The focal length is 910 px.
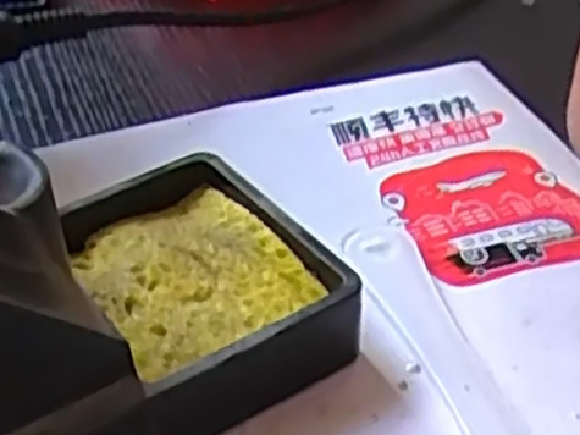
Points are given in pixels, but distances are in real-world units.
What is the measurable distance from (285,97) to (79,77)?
0.257 feet

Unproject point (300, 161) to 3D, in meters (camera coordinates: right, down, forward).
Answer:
(0.003, -0.017, 0.297)

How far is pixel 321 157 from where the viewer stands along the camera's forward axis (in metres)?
0.300

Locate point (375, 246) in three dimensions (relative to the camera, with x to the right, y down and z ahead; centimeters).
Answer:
(2.3, 0.9, 26.5)

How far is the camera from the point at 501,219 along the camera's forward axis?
278mm

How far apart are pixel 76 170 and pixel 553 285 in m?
0.149

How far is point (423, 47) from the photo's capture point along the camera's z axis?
0.404 metres

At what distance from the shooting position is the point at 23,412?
17.9cm

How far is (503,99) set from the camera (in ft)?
1.063

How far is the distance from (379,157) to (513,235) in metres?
0.052

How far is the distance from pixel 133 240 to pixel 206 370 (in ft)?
0.175

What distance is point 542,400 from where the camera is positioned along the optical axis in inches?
8.85

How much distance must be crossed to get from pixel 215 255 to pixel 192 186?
0.030m

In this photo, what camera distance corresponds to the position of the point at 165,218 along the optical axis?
0.251m

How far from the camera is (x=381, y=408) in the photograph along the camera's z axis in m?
0.222

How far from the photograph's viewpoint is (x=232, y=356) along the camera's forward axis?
0.201 m

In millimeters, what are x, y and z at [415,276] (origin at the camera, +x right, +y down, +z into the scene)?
(34, 17, 256)

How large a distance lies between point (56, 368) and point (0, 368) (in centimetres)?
1.3

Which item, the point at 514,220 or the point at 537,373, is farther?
the point at 514,220
